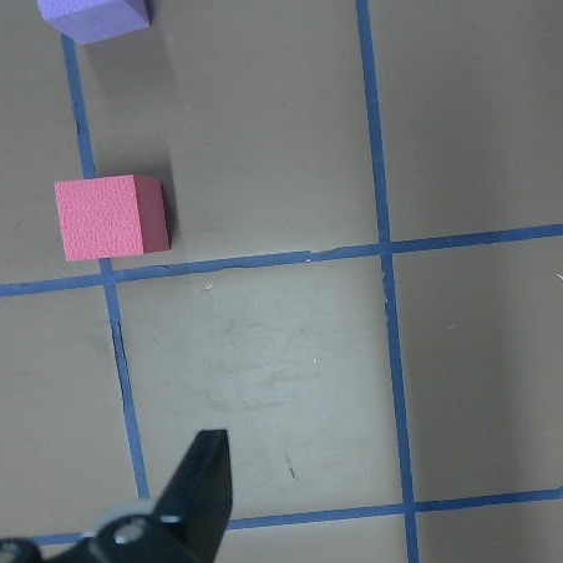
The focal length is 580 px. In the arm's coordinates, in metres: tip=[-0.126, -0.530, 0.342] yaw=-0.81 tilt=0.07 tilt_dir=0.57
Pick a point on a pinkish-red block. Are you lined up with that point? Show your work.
Pinkish-red block: at (111, 216)
Where the gripper would land: (380, 287)
Offset right in the image ≈ -0.200 m
Offset up in the image ≈ 0.063 m
Image right, in the arm's axes = (cos(yaw), sin(yaw)) = (cos(-0.81), sin(-0.81)) = (0.689, -0.724)
Image up, in the arm's axes = (-sin(yaw), cos(yaw)) = (0.724, 0.689)
Move = offset right × image right + offset up × image up = -0.200 × (0.689, -0.724) + 0.063 × (0.724, 0.689) = (-0.092, 0.188) m
New position = tip + move = (-0.126, -0.530) + (-0.092, 0.188) = (-0.218, -0.342) m
Distance to move = √((-0.092)² + 0.188²) = 0.209 m
Lined up (within 0.02 m)? 0.209 ≥ 0.02, so no
